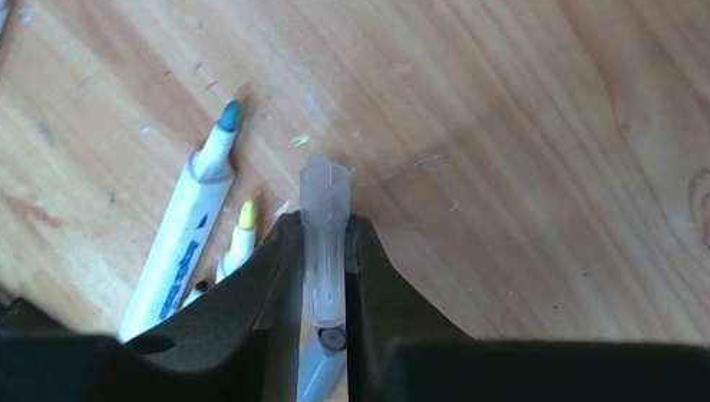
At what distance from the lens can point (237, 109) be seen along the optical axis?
0.470ft

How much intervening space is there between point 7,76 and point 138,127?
3.7 cm

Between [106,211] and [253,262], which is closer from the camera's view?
[253,262]

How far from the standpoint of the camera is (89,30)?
145mm

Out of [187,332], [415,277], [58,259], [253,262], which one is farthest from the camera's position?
[58,259]

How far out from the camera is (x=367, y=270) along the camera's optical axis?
0.105 meters

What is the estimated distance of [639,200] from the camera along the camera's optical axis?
0.138 meters

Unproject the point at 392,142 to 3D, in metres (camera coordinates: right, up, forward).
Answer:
(0.009, 0.014, 0.143)

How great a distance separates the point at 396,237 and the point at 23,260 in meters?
0.117

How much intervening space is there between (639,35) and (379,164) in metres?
0.062

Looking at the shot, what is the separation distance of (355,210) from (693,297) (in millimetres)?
83

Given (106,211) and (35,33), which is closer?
(35,33)

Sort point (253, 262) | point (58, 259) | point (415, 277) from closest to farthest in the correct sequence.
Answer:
point (253, 262)
point (415, 277)
point (58, 259)

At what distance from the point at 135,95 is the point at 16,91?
0.114 ft

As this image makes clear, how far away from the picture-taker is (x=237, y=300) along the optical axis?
0.301 feet

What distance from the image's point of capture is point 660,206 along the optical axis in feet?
0.451

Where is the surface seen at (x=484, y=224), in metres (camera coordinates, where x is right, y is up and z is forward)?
(0.031, -0.005, 0.149)

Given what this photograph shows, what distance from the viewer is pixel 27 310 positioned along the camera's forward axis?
0.641ft

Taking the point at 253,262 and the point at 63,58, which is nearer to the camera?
the point at 253,262

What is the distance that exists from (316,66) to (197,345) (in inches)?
3.14

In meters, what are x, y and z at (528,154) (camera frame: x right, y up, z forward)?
(0.039, 0.011, 0.138)

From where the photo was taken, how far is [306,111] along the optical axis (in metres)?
0.144

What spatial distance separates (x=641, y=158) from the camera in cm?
13.3
